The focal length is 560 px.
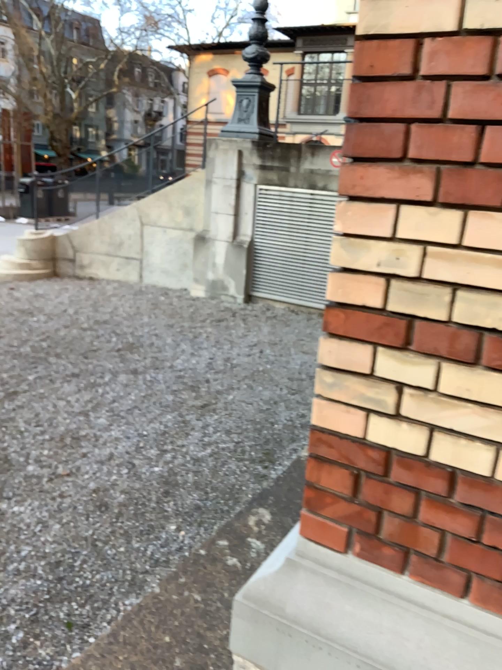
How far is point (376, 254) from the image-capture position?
3.59ft

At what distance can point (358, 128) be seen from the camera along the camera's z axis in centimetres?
107

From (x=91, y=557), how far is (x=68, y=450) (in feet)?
3.50

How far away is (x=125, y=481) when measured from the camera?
315 centimetres

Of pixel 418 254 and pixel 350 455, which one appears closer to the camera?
pixel 418 254

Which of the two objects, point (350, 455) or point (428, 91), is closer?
point (428, 91)

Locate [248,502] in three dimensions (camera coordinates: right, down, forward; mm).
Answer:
(-9, 946, 3027)

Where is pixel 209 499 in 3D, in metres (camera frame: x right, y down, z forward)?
(-0.22, 0.94, 3.04)

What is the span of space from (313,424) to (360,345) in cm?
22

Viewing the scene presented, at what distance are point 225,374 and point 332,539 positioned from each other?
12.2 feet

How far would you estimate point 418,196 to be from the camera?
1.03 meters

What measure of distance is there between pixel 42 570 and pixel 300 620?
1594 mm

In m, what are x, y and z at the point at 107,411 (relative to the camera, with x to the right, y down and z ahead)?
(-1.04, 0.60, 4.06)

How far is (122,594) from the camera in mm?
2312

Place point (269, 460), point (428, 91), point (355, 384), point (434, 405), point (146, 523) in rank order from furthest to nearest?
point (269, 460) > point (146, 523) > point (355, 384) > point (434, 405) > point (428, 91)

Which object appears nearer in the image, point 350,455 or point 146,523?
point 350,455

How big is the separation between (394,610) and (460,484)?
1.09ft

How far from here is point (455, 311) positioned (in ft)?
3.41

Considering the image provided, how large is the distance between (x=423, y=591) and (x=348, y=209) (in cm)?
82

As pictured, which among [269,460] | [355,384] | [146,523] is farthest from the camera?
[269,460]

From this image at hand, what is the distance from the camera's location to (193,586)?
2.36 m

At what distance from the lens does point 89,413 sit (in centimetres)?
400

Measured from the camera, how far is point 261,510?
2.94 m
